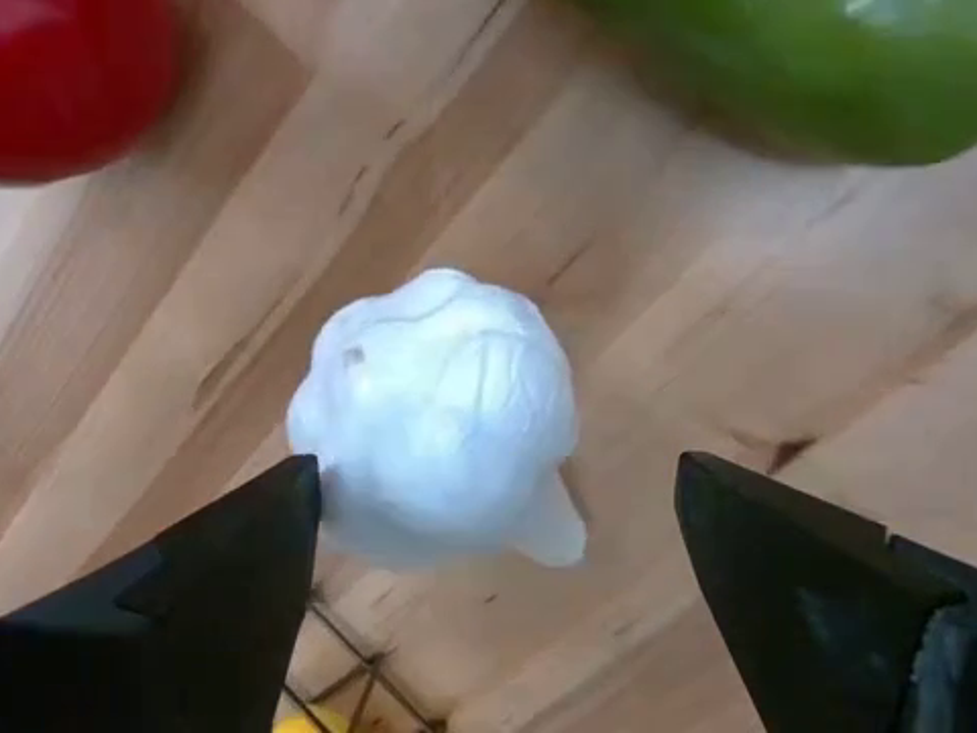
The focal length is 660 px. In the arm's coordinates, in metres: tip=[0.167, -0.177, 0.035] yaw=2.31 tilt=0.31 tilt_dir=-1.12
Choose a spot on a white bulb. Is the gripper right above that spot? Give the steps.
White bulb: pixel (436, 416)
Going straight down, the gripper lands at: (509, 482)
Gap right in the image: about -0.012 m
Gap up in the image: about 0.012 m
Image right, in the arm's axes = (cos(yaw), sin(yaw)) = (cos(2.31), sin(2.31)) = (-0.674, 0.739)
Image up, in the arm's axes = (-sin(yaw), cos(yaw)) = (-0.739, -0.674)
Move = gap right * image right + gap up * image up = -0.012 * (-0.674, 0.739) + 0.012 * (-0.739, -0.674) = (-0.001, -0.017) m
Target = tip + move = (0.167, -0.177) + (-0.001, -0.017) = (0.166, -0.194) m
Length of the move = sqrt((-0.001)^2 + (-0.017)^2) = 0.017 m
Lined up (within 0.02 m)? 0.017 < 0.02, so yes
